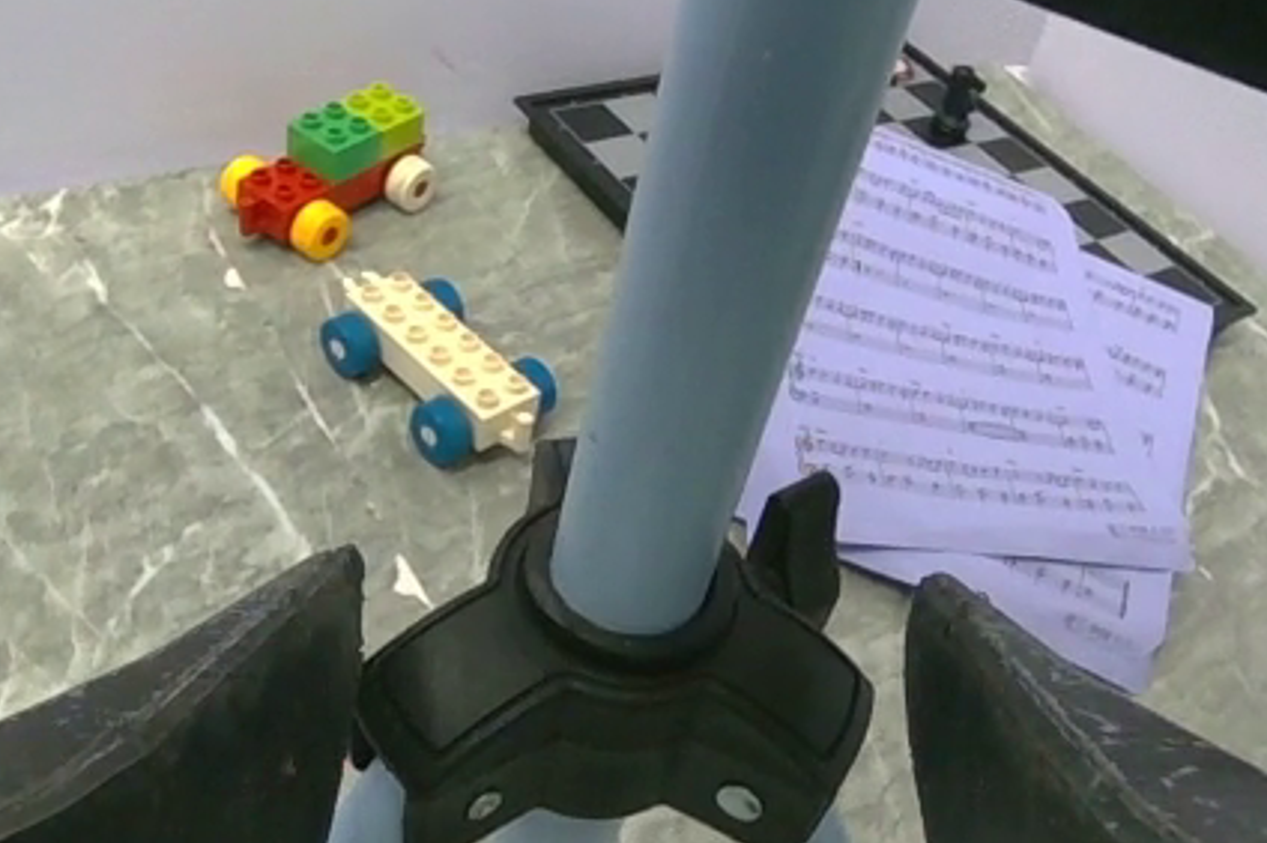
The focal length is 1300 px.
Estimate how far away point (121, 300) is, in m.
0.576
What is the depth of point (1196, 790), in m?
0.085
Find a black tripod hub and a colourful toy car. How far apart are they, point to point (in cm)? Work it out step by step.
Black tripod hub: pixel (530, 712), depth ≈ 14.5 cm
Colourful toy car: pixel (354, 159), depth ≈ 62.8 cm
Difference across the image ≈ 22.1 cm
Depth difference = 62.8 - 14.5 = 48.3 cm
Straight-line distance = sqrt(difference across the image^2 + depth difference^2) = sqrt(22.1^2 + 48.3^2) = 53.1 cm
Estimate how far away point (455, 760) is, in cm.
14.3
